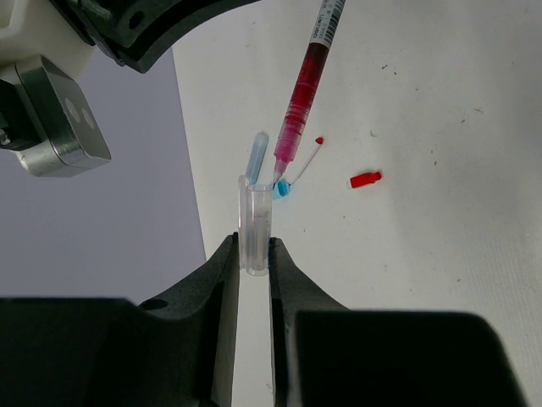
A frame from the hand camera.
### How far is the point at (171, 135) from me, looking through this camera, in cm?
75.3 cm

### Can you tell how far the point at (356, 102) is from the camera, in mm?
372 mm

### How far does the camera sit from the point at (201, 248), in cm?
73.2 cm

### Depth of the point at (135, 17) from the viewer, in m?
0.113 m

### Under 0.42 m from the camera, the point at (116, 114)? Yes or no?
no

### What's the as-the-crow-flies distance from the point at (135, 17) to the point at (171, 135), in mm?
670 mm

